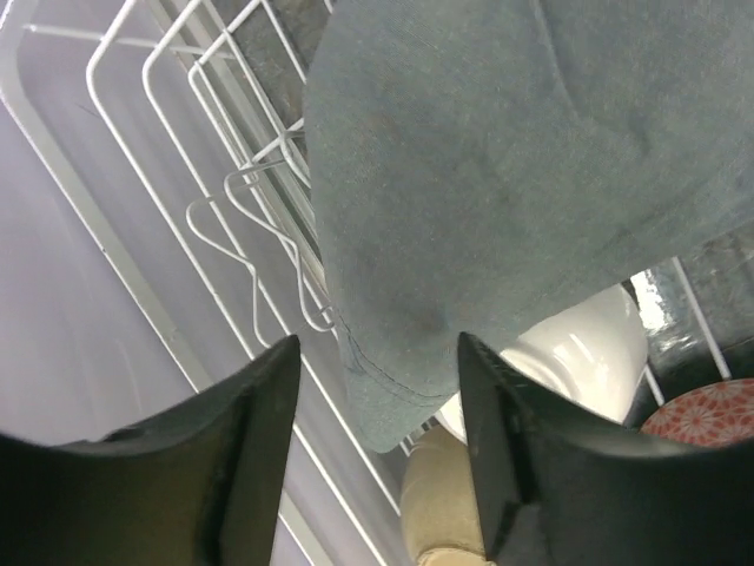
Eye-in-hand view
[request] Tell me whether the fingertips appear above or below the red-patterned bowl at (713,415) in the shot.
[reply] above
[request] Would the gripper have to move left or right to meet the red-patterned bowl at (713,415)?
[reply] right
